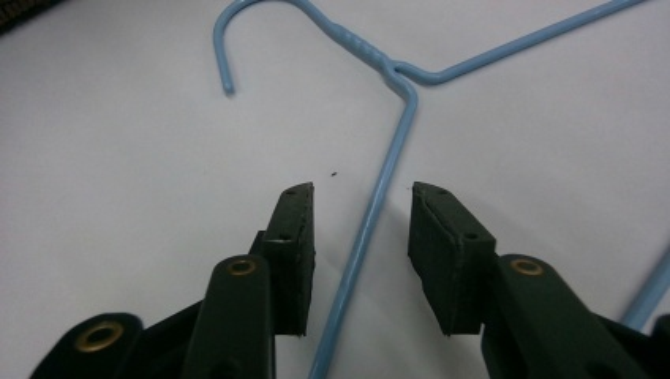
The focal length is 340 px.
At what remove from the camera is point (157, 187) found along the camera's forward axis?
0.132 m

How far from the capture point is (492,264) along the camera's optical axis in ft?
0.225

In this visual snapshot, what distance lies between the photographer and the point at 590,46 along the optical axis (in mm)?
139

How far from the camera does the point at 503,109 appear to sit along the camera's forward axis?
131 mm

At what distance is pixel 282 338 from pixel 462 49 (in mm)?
132

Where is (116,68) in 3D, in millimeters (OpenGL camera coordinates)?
(-101, 56, -157)

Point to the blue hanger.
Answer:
(395, 149)

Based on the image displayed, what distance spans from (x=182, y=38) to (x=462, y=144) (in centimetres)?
13.5

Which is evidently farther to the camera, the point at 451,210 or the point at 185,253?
the point at 185,253

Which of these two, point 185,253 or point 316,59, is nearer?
point 185,253

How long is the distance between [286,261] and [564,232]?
3.76 inches

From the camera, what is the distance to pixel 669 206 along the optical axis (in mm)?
113

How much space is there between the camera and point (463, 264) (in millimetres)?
68

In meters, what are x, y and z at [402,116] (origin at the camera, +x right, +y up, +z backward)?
(0.026, 0.028, -0.133)

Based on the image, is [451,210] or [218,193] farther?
[218,193]

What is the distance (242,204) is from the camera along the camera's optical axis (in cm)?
12.6

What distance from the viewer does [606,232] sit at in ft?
0.365

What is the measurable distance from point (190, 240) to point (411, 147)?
88 mm
